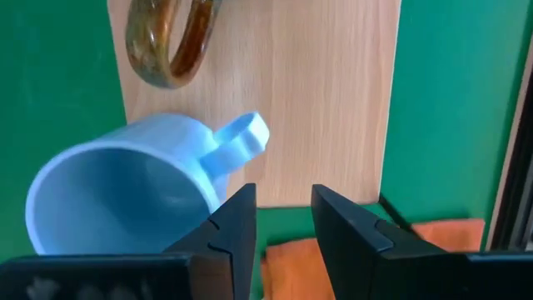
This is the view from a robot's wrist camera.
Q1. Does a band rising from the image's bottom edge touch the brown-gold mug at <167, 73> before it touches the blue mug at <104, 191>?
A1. no

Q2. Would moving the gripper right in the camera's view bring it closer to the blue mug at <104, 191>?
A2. no

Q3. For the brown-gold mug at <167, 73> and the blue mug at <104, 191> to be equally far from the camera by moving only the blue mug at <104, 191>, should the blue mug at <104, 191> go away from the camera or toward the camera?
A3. toward the camera

